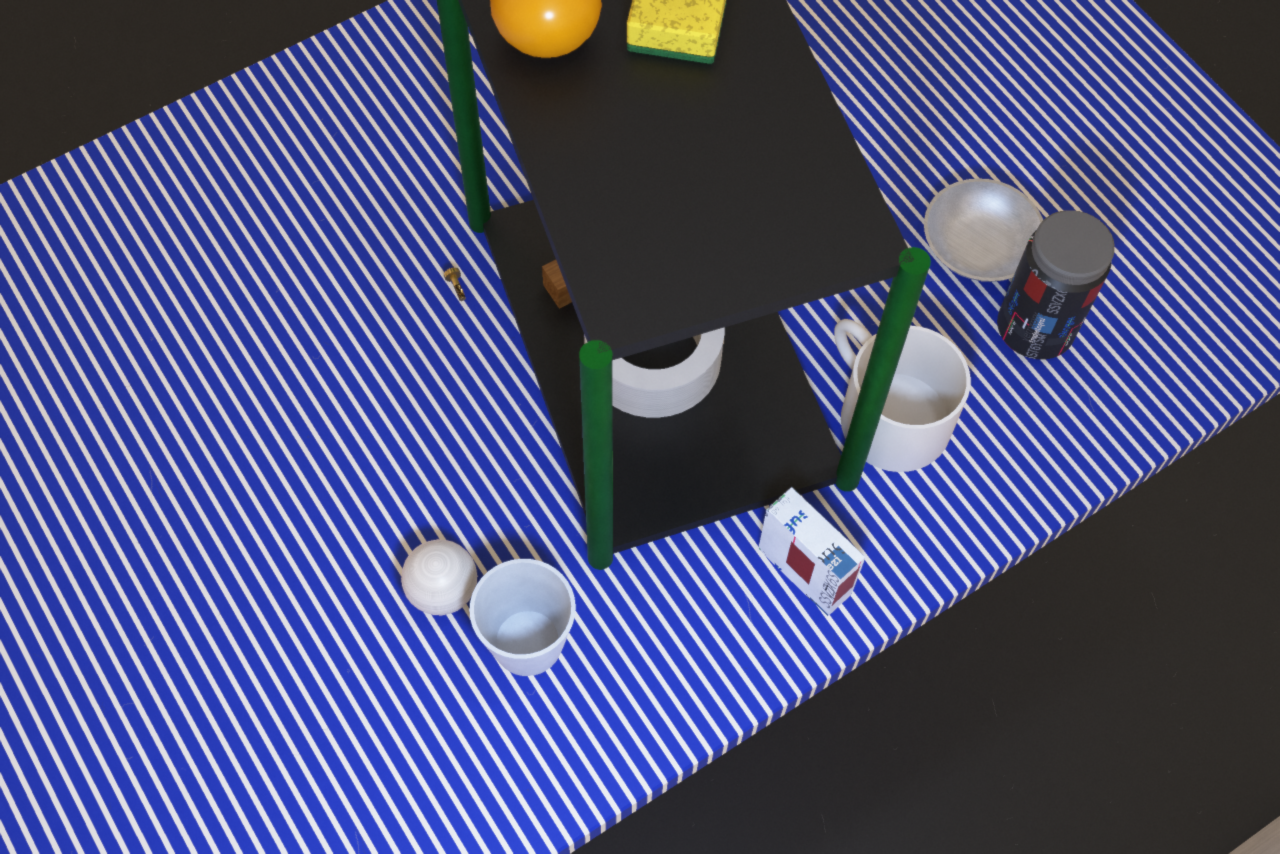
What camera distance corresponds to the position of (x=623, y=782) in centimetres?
117.7

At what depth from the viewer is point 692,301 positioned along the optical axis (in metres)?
0.98

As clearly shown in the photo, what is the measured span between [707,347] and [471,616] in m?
0.29

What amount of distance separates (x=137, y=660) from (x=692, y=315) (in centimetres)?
53.3

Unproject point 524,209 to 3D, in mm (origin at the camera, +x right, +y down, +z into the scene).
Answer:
(-99, -186, 1382)

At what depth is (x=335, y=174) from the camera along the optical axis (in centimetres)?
141.2

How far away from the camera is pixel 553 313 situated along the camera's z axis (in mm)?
1337

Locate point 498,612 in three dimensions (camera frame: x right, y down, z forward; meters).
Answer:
(-0.106, 0.139, 1.210)

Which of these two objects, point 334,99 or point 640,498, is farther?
point 334,99

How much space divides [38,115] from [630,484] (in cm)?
157.5

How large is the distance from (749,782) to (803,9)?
0.97m

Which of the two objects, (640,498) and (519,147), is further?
(640,498)

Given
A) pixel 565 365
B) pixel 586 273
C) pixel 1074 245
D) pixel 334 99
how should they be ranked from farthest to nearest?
pixel 334 99 > pixel 565 365 > pixel 1074 245 > pixel 586 273

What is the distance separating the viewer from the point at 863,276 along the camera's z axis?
99.0cm

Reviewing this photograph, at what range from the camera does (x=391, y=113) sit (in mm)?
1442

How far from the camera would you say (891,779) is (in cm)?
201.3

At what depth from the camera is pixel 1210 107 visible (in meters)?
1.46

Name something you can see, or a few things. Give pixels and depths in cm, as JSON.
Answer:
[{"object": "mug", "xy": [910, 398], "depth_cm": 131.6}, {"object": "bolt", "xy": [453, 278], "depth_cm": 135.4}]
